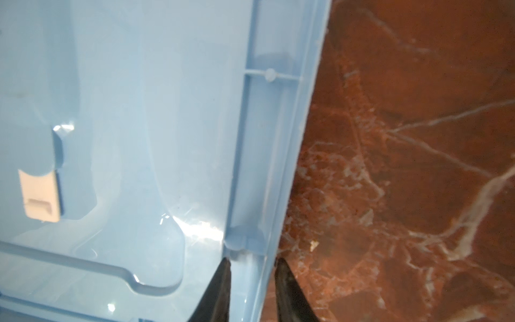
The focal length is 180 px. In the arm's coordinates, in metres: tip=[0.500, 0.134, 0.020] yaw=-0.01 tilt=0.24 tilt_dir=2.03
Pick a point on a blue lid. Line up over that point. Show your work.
Blue lid: at (154, 97)
Spot straight below the gripper: (249, 260)
Gap right in the picture ≈ -0.043 m
Gap up in the picture ≈ 0.079 m
Picture right, in the arm's axes = (cos(yaw), sin(yaw)) = (cos(-0.01), sin(-0.01)) = (1.000, -0.010)
Picture up, in the arm's axes = (-sin(yaw), cos(yaw)) = (0.010, 1.000)
Move = gap right * picture right + gap up * picture up = -0.043 * (1.000, -0.010) + 0.079 * (0.010, 1.000) = (-0.042, 0.079) m
New position = tip + move = (0.500, 0.134) + (-0.042, 0.079) = (0.458, 0.213) m
Length of the move = sqrt((-0.042)^2 + 0.079^2) = 0.089 m
Lined up to begin with (within 0.02 m)? 0.089 >= 0.02, so no
